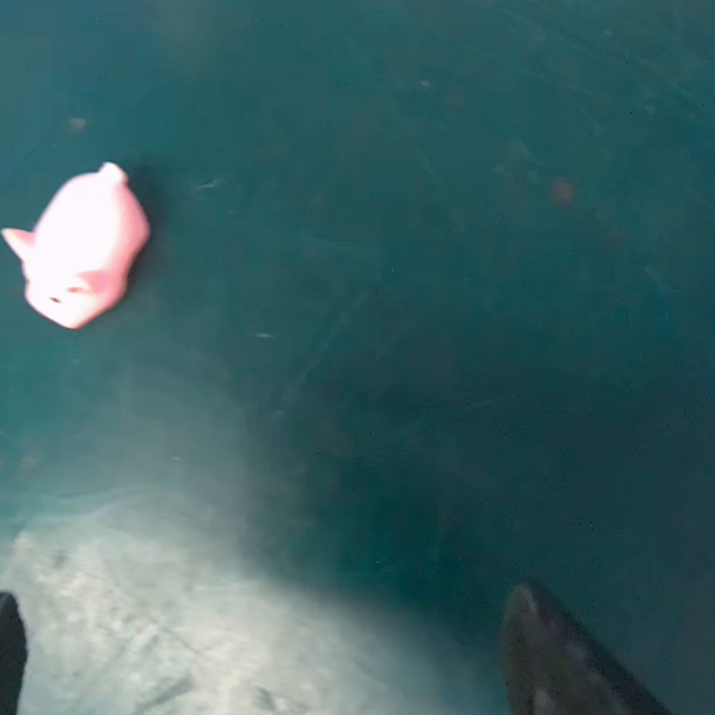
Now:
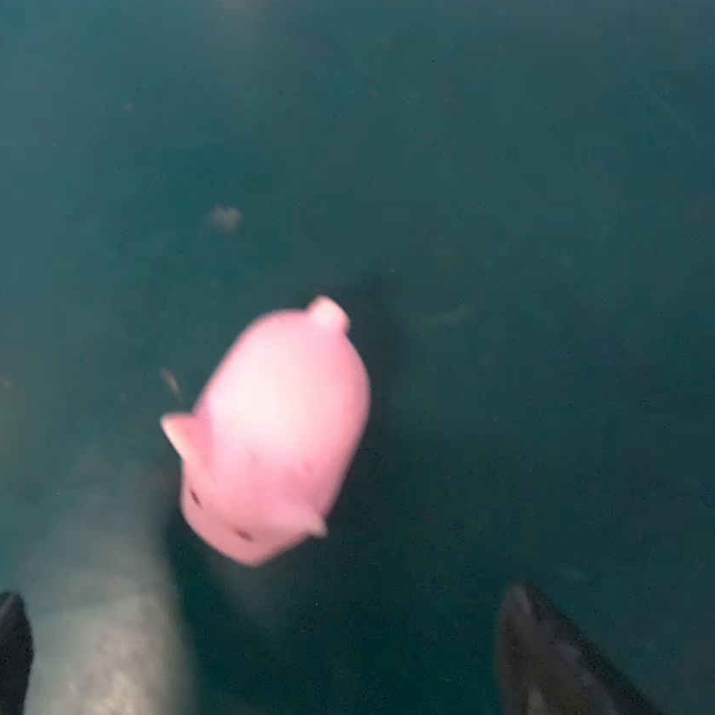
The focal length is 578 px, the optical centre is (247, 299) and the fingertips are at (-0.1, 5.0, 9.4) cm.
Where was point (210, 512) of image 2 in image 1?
[37, 289]
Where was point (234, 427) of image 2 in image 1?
[53, 239]
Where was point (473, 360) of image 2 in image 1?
[221, 211]
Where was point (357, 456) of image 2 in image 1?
[136, 262]
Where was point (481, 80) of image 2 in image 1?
[245, 30]
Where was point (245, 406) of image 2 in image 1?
[60, 227]
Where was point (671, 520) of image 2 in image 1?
[323, 302]
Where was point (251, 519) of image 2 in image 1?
[59, 288]
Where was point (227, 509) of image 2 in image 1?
[46, 285]
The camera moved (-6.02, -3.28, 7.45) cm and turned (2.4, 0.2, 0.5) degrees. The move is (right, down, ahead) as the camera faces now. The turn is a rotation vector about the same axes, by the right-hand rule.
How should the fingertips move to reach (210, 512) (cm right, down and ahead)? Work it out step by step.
In image 1: (37, 289)
Lens distortion: small
Corrected for the turn = (37, 289) rotated by (-2.4, -0.2, -0.5) degrees = (35, 315)
Disparity in y = 315 - 512 = -197 px
Pixels from centre = 315 - 299 = 16 px
Depth = (focal length * move down - pixels from centre * move ahead) / disparity = (578 * (-3.28) - 16 * 7.45) / (-197) = (-1895.84 - 119.2) / (-197) = -2015.04 / (-197) = 10.2 cm
Right of the camera ~ -0.6 cm
Down from the camera ~ 3.6 cm
From the fingertips = (right, down, depth) - fingertips = (-0.6, 3.6, 10.2) - (-0.1, 5.0, 9.4) = (-0.5, -1.4, 0.8) cm
Is that point where the fingertips would close? maybe
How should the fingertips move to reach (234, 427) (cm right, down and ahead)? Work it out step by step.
In image 1: (53, 239)
Lens distortion: small
Corrected for the turn = (53, 239) rotated by (-2.4, -0.2, -0.5) degrees = (51, 265)
Disparity in x = 51 - 234 = -183 px
Pixels from centre = 51 - 247 = -196 px
Depth = (focal length * move right - pixels from centre * move ahead) / disparity = (578 * (-6.02) - (-196) * 7.45) / (-183) = (-3479.56 - (-1460.2)) / (-183) = -2019.36 / (-183) = 11.0 cm
Right of the camera = (x - centre x) * depth / focal length = (234 - 247) * 11.0 / 578 = -0.2 cm
Down from the camera = (y - centre y) * depth / focal length = (427 - 299) * 11.0 / 578 = 2.4 cm
From the fingertips = (right, down, depth) - fingertips = (-0.2, 2.4, 11.0) - (-0.1, 5.0, 9.4) = (-0.1, -2.6, 1.6) cm
Is that point where the fingertips would close? no
